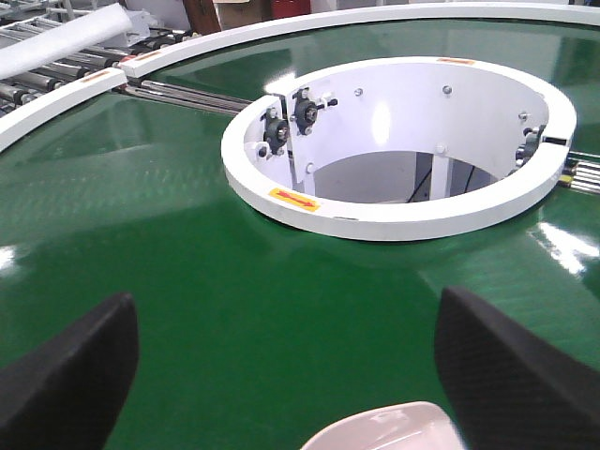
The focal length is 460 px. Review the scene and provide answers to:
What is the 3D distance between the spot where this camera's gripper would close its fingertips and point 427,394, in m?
0.362

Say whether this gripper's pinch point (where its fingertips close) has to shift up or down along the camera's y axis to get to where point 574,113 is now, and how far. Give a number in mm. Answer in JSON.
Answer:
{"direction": "up", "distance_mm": 180}

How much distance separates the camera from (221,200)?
0.732 meters

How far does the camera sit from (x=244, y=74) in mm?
1247

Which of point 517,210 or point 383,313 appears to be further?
point 517,210

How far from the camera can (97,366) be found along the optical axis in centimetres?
9.4

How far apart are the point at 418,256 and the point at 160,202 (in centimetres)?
41.5

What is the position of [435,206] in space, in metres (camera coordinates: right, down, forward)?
(0.190, 0.001, 0.592)

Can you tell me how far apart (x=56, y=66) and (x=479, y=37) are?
134.0 cm

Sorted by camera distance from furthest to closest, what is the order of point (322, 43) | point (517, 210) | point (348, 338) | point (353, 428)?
point (322, 43)
point (517, 210)
point (348, 338)
point (353, 428)

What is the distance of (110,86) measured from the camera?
1.229m

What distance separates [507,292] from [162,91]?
3.199 ft

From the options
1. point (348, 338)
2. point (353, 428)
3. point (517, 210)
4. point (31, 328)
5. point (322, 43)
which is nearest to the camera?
point (353, 428)

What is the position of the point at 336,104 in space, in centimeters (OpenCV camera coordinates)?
(11.4, -23.7, 107.7)

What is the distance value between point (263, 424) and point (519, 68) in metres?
0.991

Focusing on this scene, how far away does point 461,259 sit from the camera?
22.12 inches

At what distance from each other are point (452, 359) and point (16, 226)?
2.580ft

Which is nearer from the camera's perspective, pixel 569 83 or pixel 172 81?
pixel 569 83

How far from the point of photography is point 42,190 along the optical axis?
32.61 inches

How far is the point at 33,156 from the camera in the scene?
957 mm

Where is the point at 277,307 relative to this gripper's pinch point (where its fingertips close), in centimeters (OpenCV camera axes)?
(-1.1, 8.8, 41.2)

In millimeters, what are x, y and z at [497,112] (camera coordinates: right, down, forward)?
(430, -192, 946)

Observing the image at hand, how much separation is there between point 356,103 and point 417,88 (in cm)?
14.2

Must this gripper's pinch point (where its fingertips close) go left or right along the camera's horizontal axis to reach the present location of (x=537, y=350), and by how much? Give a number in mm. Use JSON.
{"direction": "right", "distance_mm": 47}

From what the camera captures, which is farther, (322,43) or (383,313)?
(322,43)

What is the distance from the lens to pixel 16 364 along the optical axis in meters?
0.079

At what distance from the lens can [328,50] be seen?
1348 millimetres
